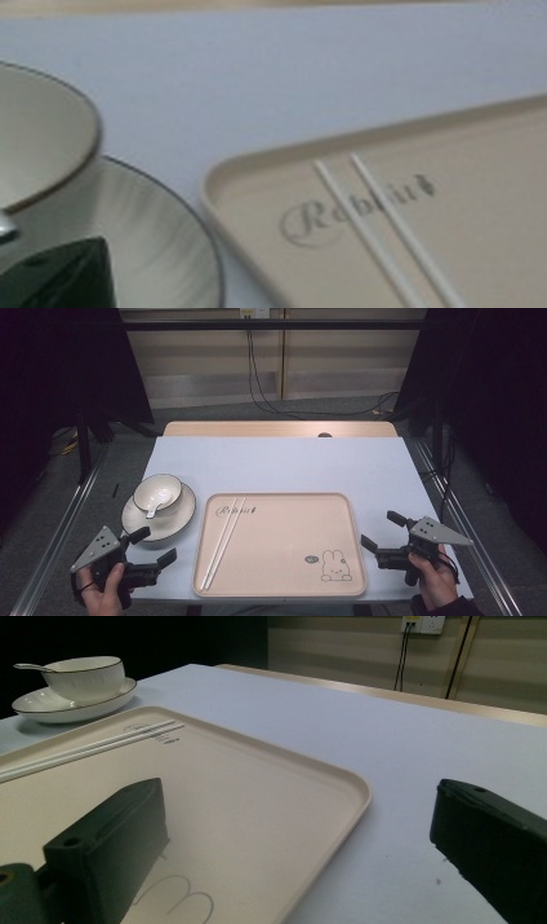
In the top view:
- 3D distance between the surface at x=315, y=62 and the plate seen at x=156, y=303: 28 cm.
- farther from viewpoint the plate seen at x=156, y=303 vs the surface at x=368, y=101: The surface at x=368, y=101.
- camera range to the surface at x=373, y=23: 56 cm.
- closer: the surface at x=456, y=267 or the surface at x=354, y=181: The surface at x=456, y=267.
- camera depth of the surface at x=351, y=250: 27 cm.
- the surface at x=323, y=303 depth value: 24 cm.
- depth reading for the surface at x=315, y=62: 46 cm.
